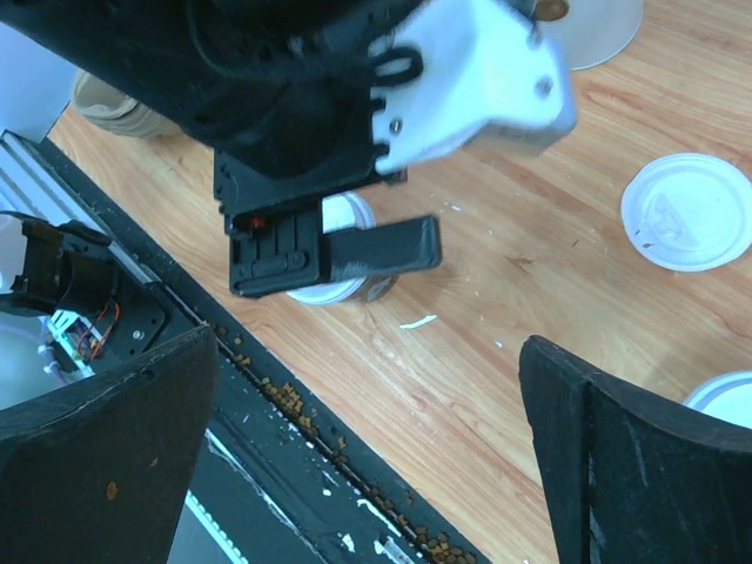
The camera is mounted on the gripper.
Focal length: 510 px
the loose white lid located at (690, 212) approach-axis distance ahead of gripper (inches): 8.0
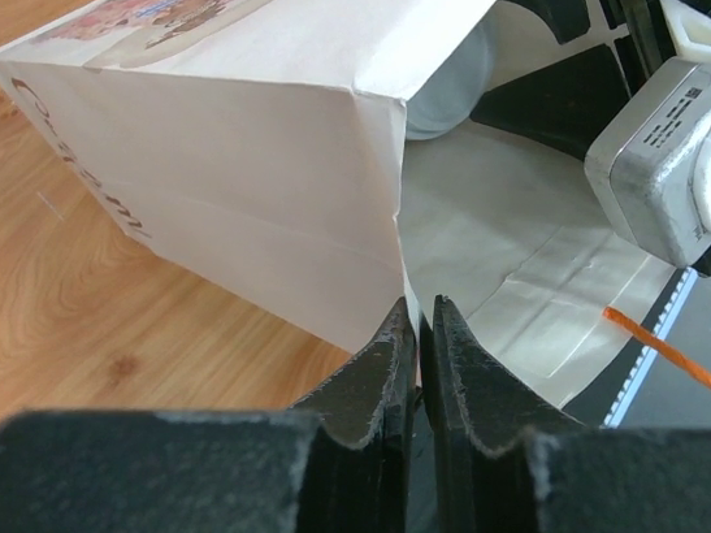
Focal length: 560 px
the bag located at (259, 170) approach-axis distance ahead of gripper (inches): 1.1
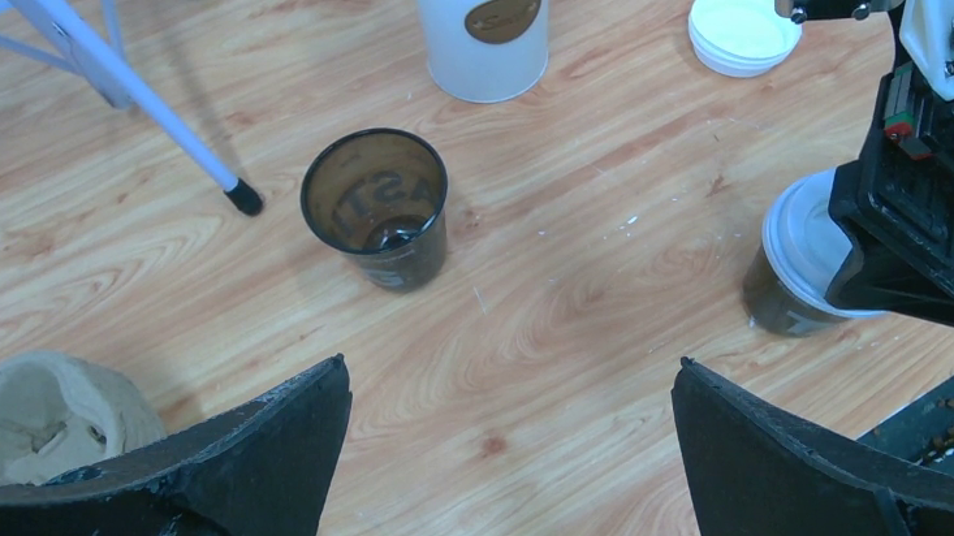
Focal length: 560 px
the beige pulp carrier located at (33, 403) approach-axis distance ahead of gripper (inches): 3.1
